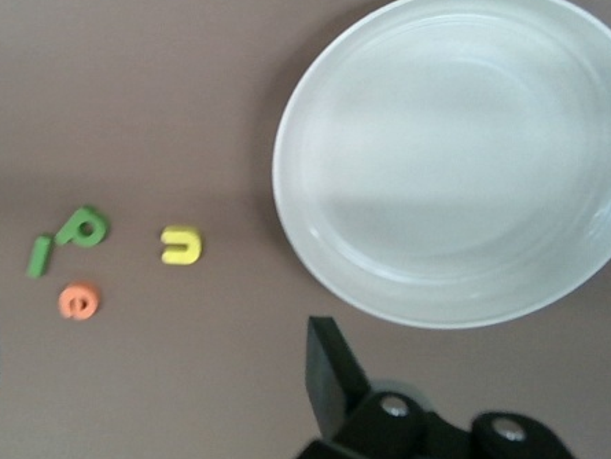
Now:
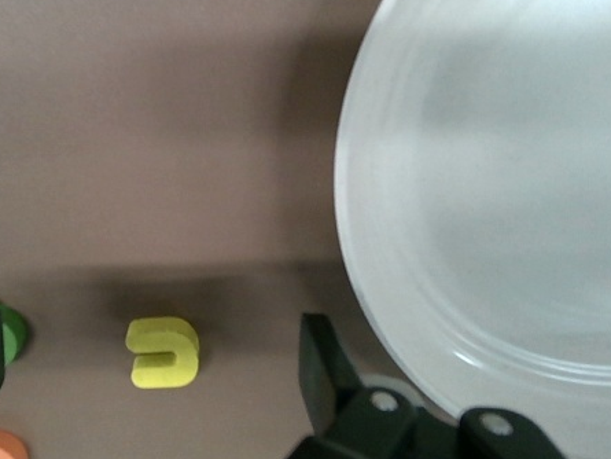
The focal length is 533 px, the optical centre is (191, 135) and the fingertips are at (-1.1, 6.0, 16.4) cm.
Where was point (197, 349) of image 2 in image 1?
[200, 242]
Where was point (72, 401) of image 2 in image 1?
[126, 268]
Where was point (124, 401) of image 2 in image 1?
[155, 270]
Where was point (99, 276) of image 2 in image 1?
[149, 198]
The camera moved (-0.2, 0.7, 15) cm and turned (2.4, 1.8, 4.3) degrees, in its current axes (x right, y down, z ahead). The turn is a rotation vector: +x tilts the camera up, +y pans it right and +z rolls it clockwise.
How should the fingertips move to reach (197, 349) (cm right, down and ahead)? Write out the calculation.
In image 1: (200, 242)
Lens distortion: small
With the camera's turn undone = (200, 242) rotated by (-2.4, -1.8, -4.3) degrees = (192, 265)
Disparity in y = 265 - 349 = -84 px
Pixels from centre = 265 - 135 = 130 px
Depth = (focal length * move down - pixels from centre * move ahead) / disparity = (533 * 0.7 - 130 * 15) / (-84) = (373.1 - 1950) / (-84) = -1576.9 / (-84) = 18.8 cm
Right of the camera = (x - centre x) * depth / focal length = (197 - 191) * 18.8 / 533 = 0.2 cm
Down from the camera = (y - centre y) * depth / focal length = (349 - 135) * 18.8 / 533 = 7.5 cm
Offset = (right, down, depth) - fingertips = (0.2, 7.5, 18.8) - (-1.1, 6.0, 16.4) = (1.3, 1.5, 2.4) cm
Between the fingers? no
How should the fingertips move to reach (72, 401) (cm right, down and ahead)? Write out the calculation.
In image 1: (126, 268)
Lens distortion: small
With the camera's turn undone = (126, 268) rotated by (-2.4, -1.8, -4.3) degrees = (119, 298)
Disparity in y = 298 - 401 = -103 px
Pixels from centre = 298 - 135 = 163 px
Depth = (focal length * move down - pixels from centre * move ahead) / disparity = (533 * 0.7 - 163 * 15) / (-103) = (373.1 - 2445) / (-103) = -2071.9 / (-103) = 20.1 cm
Right of the camera = (x - centre x) * depth / focal length = (72 - 191) * 20.1 / 533 = -4.5 cm
Down from the camera = (y - centre y) * depth / focal length = (401 - 135) * 20.1 / 533 = 10.0 cm
Offset = (right, down, depth) - fingertips = (-4.5, 10.0, 20.1) - (-1.1, 6.0, 16.4) = (-3.4, 4.0, 3.7) cm
Between the fingers? no
